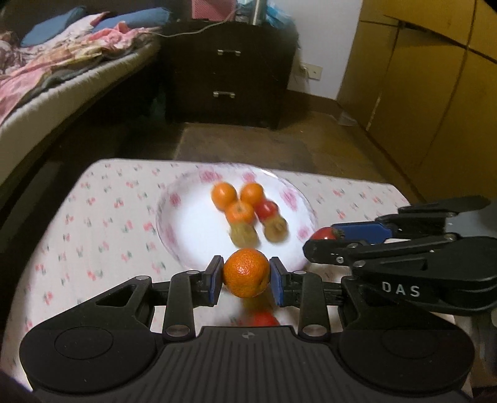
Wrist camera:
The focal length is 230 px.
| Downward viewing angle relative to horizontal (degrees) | 41 degrees |
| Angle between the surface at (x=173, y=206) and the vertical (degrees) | 47 degrees |
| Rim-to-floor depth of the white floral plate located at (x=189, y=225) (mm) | 29 millimetres |
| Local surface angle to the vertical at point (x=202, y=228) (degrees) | 87 degrees |
